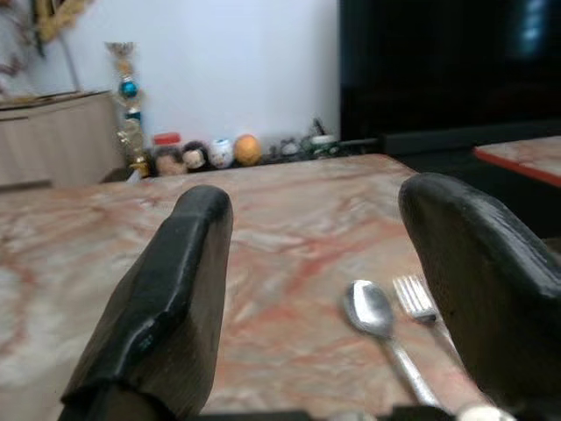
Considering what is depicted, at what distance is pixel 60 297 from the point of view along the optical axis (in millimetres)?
391

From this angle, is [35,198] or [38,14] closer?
[35,198]

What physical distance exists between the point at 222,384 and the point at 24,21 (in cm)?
135.2

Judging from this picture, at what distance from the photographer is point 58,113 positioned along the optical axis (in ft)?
3.060

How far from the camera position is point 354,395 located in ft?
0.811

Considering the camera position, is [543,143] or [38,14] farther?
[38,14]

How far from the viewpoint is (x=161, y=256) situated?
0.064 meters

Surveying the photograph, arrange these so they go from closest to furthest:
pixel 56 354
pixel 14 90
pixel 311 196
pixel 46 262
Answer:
pixel 56 354
pixel 46 262
pixel 311 196
pixel 14 90

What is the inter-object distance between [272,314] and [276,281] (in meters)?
0.054

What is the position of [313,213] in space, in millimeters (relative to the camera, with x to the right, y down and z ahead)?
(58, 11, 547)

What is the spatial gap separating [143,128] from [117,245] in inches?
41.65

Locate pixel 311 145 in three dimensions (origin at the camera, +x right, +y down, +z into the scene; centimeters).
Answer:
(15.0, -26.0, 149.1)

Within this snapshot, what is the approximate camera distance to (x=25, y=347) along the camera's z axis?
1.054 ft

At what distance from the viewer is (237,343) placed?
0.996ft

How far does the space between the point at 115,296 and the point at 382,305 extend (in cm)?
28.9

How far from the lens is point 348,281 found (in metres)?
0.373

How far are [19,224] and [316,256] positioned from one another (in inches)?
21.00

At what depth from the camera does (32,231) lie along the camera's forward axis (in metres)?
0.579

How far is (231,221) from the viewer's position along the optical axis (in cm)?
10.5

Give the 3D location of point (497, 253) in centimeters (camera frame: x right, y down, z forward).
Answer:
(4.0, 0.8, 6.2)

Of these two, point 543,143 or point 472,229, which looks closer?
point 472,229

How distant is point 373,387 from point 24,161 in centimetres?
94.2

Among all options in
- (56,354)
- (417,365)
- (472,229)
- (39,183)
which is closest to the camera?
(472,229)
